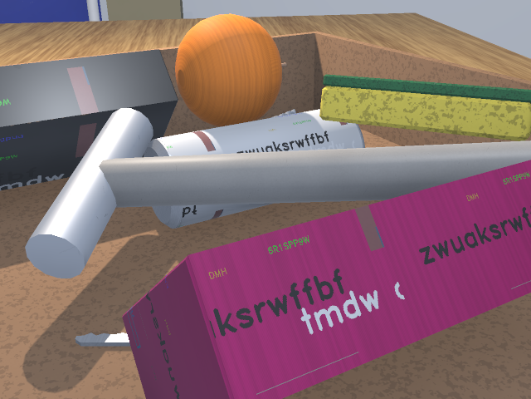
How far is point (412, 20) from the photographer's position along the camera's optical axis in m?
1.131

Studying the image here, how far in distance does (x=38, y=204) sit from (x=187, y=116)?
169 mm

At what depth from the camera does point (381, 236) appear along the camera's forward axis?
0.531 ft

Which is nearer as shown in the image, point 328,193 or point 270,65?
point 328,193

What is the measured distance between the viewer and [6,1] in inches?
57.12

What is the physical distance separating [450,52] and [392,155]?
0.635 m

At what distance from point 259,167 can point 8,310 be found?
5.31 inches

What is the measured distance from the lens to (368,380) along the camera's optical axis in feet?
0.760

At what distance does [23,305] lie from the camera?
11.05 inches

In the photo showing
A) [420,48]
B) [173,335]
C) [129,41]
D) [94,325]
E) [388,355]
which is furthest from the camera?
[129,41]

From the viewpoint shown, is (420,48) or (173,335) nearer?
(173,335)

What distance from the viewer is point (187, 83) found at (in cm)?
35.8

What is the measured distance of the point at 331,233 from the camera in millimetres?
156

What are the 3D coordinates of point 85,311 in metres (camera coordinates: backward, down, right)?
(-0.276, 0.052, -0.084)

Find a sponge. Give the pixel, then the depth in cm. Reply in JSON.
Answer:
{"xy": [428, 106], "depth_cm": 29.6}

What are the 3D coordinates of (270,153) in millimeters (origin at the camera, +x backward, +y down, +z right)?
(-283, -22, 3)

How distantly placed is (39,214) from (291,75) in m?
0.275

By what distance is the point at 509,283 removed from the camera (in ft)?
0.569
